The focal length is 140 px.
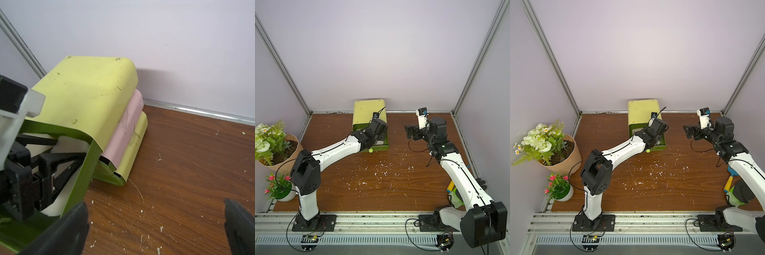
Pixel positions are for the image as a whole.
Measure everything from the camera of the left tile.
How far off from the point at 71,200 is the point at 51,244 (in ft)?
0.565

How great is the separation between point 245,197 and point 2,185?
0.454 m

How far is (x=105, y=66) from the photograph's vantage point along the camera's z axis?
1.137ft

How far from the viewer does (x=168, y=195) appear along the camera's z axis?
0.356 metres

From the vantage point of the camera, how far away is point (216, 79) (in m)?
0.362

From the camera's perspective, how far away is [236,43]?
282 mm

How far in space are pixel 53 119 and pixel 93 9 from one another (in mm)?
319

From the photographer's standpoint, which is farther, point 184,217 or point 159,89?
point 159,89

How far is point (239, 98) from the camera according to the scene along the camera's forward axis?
0.364 metres

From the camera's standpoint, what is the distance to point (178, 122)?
50.2 centimetres

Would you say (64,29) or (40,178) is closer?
(40,178)

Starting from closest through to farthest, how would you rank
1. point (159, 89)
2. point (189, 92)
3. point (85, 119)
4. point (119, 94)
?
point (85, 119) → point (119, 94) → point (189, 92) → point (159, 89)

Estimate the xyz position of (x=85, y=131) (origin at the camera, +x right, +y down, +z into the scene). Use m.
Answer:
(-0.066, 0.007, 0.250)

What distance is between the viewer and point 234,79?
0.335 metres

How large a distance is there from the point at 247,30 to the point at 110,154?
0.370 meters

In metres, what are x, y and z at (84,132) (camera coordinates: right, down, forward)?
(-0.068, 0.007, 0.250)

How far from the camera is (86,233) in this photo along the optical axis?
0.322 ft
